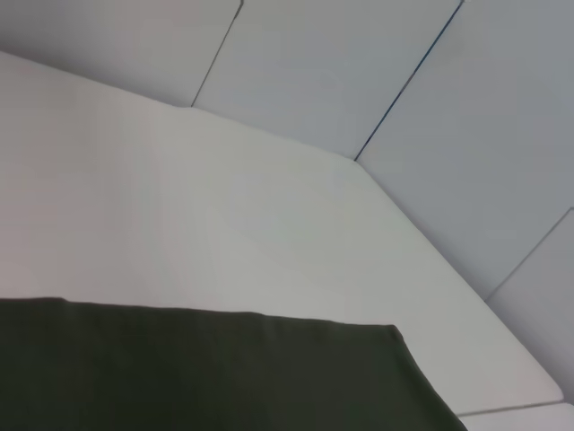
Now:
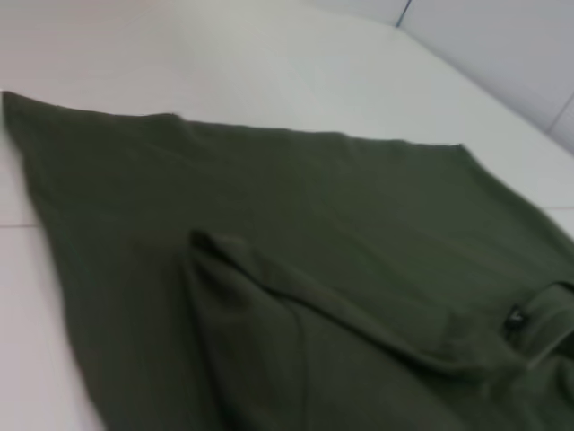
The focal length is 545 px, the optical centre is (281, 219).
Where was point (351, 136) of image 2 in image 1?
[268, 316]
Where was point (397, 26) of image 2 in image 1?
[355, 160]
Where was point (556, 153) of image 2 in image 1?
[494, 329]
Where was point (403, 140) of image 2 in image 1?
[329, 321]
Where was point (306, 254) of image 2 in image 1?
out of view
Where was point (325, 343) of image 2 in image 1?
out of view
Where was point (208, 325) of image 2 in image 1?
out of view
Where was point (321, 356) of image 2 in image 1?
out of view
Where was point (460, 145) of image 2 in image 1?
[391, 327]
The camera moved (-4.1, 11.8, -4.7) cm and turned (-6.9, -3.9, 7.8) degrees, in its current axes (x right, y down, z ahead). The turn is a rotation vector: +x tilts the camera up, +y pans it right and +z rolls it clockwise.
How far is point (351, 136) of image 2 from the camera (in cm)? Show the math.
Same point in image 1: (268, 316)
Lens distortion: small
Without the rotation = (268, 316) rotated by (6.9, 3.9, -7.8) degrees = (314, 248)
Parallax in y = 248 − 136 = 112 px
Pixels from centre = 248 − 219 = 29 px
Depth = (focal length × move down − pixels from centre × move ahead) / parallax = (545 × 11.8 − 29 × (-4.7)) / 112 = (6431 − (-136.3)) / 112 = 6567.3 / 112 = 58.6 cm
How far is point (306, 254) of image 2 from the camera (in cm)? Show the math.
Same point in image 1: out of view, so can't triangulate
Estimated depth ≈ 39.6 cm
